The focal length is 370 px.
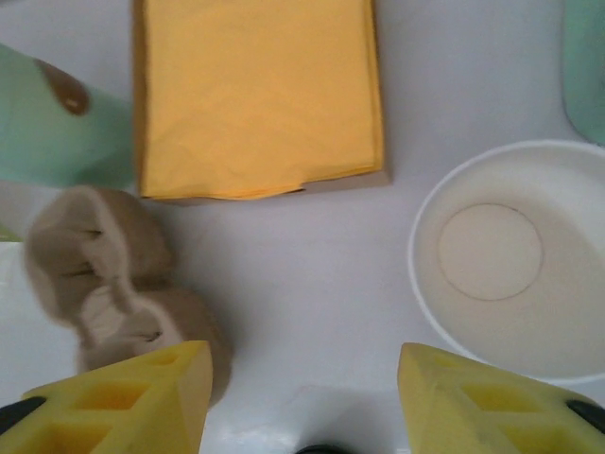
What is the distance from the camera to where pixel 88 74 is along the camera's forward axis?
0.412m

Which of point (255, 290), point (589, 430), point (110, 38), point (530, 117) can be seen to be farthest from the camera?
point (110, 38)

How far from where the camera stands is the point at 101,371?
74 mm

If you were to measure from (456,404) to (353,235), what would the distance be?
0.246 metres

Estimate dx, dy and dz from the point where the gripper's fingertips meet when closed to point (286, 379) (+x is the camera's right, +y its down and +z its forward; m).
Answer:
(-0.013, 0.098, 0.226)

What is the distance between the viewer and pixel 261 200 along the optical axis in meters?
0.336

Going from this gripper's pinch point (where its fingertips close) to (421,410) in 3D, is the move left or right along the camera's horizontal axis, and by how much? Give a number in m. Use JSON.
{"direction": "right", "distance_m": 0.024}

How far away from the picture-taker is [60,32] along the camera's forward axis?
0.429 metres

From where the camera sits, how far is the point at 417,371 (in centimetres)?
8.0

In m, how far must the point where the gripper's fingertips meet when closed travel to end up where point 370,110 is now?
0.215

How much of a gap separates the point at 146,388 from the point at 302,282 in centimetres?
25.2

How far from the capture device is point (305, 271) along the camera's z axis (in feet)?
1.047

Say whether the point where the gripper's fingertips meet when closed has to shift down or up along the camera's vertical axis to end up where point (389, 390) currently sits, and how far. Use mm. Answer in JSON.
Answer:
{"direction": "down", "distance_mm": 95}

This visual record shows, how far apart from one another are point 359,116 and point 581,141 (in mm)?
156

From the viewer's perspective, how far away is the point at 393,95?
30.1cm

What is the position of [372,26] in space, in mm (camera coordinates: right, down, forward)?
(53, -147, 270)

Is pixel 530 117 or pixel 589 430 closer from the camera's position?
pixel 589 430

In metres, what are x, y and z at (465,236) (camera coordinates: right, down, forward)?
(0.120, 0.007, 0.270)

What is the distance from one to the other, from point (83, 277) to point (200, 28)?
24.1 cm

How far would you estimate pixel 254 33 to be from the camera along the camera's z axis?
0.301 metres

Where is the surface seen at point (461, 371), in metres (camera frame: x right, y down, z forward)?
(0.033, 0.029, 0.075)

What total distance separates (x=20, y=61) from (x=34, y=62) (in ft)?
0.045

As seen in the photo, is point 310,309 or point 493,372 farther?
point 310,309

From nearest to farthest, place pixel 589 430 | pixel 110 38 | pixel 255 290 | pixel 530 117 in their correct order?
pixel 589 430, pixel 530 117, pixel 255 290, pixel 110 38

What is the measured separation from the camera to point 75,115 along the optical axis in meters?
0.307

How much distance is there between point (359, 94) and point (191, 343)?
0.232 metres

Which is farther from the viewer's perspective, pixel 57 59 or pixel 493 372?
pixel 57 59
